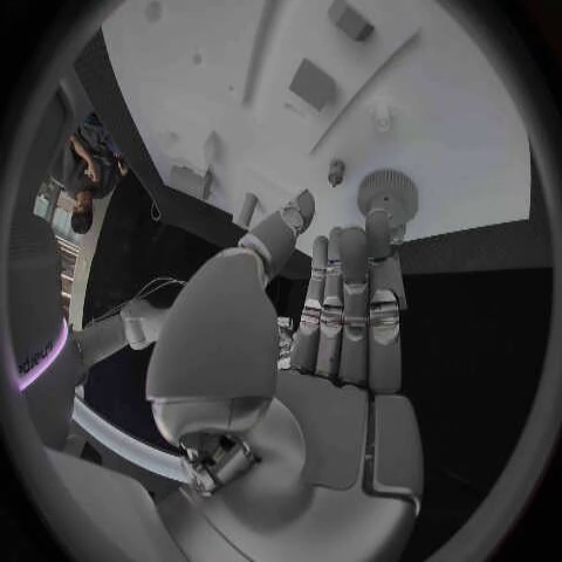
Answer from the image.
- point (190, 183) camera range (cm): 18.1
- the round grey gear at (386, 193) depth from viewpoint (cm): 11.2
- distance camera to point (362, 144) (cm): 9.8
